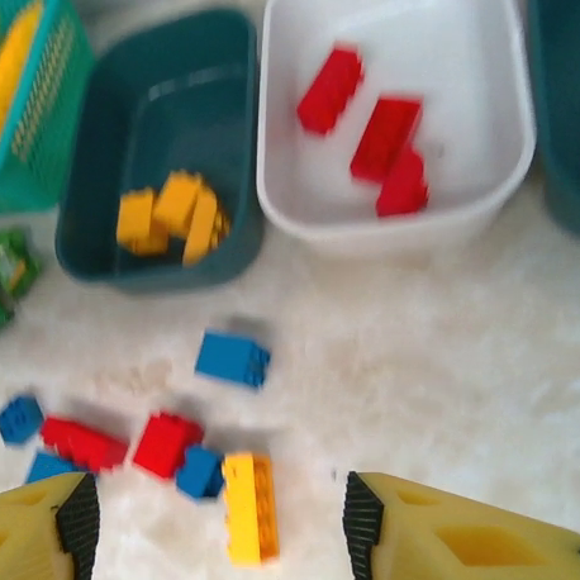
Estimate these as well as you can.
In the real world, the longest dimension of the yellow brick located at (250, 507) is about 6.5 cm.
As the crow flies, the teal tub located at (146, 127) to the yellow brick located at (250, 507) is 36.3 cm.
